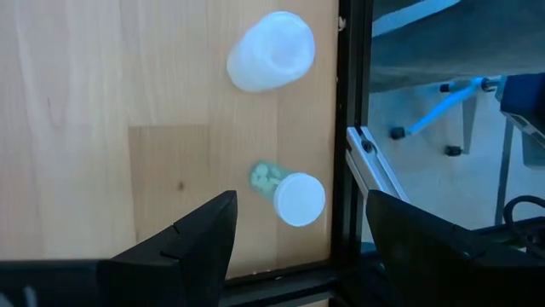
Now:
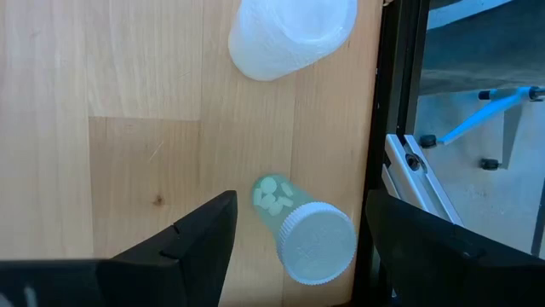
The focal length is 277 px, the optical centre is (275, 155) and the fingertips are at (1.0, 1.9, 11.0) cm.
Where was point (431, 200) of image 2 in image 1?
[382, 177]
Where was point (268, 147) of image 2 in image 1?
[260, 141]
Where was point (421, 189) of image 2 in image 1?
[374, 168]
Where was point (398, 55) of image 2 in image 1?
[351, 66]
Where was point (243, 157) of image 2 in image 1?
[242, 149]
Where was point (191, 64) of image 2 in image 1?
[200, 82]
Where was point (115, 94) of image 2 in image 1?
[146, 108]
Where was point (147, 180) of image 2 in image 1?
[172, 171]
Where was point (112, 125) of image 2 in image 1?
[145, 132]
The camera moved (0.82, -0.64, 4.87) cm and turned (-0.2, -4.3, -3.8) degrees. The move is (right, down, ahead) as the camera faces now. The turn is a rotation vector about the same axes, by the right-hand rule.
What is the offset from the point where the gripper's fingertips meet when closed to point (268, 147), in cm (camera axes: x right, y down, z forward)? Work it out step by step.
Match in image 1: (260, 141)
Lens distortion: small
Without the rotation = (260, 141) rotated by (0.2, 4.3, 3.8) degrees = (282, 140)
Shift in x = 282 - 268 = 14 px
Pixels from centre = 282 - 275 = 7 px
Depth = (focal length * move right - pixels from centre * move ahead) / shift = (277 * 0.82 - 7 * 4.87) / 14 = (227.14 - 34.09) / 14 = 193.05 / 14 = 13.8 cm
Right of the camera = (x - centre x) * depth / focal length = (268 - 275) * 13.8 / 277 = -0.3 cm
Down from the camera = (y - centre y) * depth / focal length = (147 - 155) * 13.8 / 277 = -0.4 cm
Offset = (right, down, depth) - fingertips = (-0.3, -0.4, 13.8) - (1.0, 1.9, 11.0) = (-1.3, -2.3, 2.8) cm
Would the fingertips close on that exact spot? no
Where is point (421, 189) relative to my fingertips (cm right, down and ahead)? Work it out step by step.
Match in image 1: (374, 168)
Lens distortion: small
Without the rotation = (374, 168) rotated by (0.2, 4.3, 3.8) degrees = (397, 175)
Shift in x = 397 - 421 = -24 px
Pixels from centre = 397 - 275 = 122 px
Depth = (focal length * move right - pixels from centre * move ahead) / shift = (277 * 0.82 - 122 * 4.87) / (-24) = (227.14 - 594.14) / (-24) = -367 / (-24) = 15.3 cm
Right of the camera = (x - centre x) * depth / focal length = (421 - 275) * 15.3 / 277 = 8.1 cm
Down from the camera = (y - centre y) * depth / focal length = (189 - 155) * 15.3 / 277 = 1.9 cm
Offset = (right, down, depth) - fingertips = (8.1, 1.9, 15.3) - (1.0, 1.9, 11.0) = (7.1, 0.0, 4.3) cm
Would the fingertips close on that exact spot? no
